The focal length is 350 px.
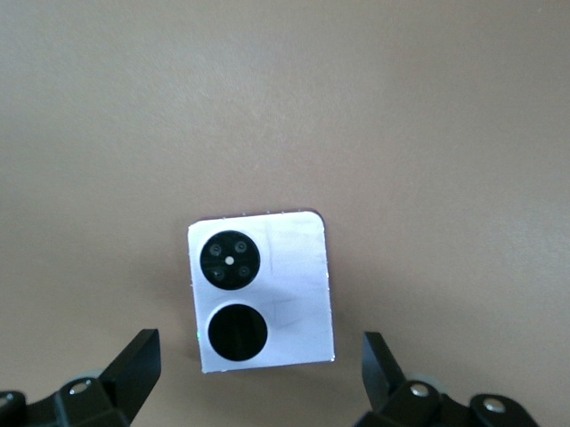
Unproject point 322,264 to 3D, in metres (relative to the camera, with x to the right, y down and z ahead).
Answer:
(0.020, 0.028, 0.192)

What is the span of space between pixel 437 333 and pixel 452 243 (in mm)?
55

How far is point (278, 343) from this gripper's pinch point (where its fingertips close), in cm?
3.2

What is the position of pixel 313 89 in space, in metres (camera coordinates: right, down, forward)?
(0.015, -0.073, 0.199)

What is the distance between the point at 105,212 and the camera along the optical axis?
0.200m

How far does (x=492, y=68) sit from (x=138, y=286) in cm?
24.5

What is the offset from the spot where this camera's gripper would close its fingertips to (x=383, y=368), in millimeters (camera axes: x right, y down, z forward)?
(44, -6, -45)

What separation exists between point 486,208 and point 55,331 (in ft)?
0.874

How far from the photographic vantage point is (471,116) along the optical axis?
202 millimetres

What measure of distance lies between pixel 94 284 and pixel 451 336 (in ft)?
0.708

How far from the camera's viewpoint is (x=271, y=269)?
191 mm

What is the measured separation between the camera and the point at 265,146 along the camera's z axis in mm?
200

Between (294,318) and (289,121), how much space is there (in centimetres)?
11.2

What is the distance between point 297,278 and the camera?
0.192m

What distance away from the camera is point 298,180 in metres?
0.201

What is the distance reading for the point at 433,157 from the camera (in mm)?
202

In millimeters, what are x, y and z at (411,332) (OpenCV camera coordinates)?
(75, 71, 206)

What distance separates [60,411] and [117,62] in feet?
0.585

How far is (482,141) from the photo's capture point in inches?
7.97

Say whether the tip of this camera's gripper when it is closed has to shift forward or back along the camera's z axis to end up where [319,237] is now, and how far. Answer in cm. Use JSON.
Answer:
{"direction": "forward", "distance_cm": 2.9}

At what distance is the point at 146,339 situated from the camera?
0.453ft

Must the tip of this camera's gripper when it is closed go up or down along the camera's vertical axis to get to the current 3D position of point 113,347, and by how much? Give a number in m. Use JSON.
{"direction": "down", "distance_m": 0.019}
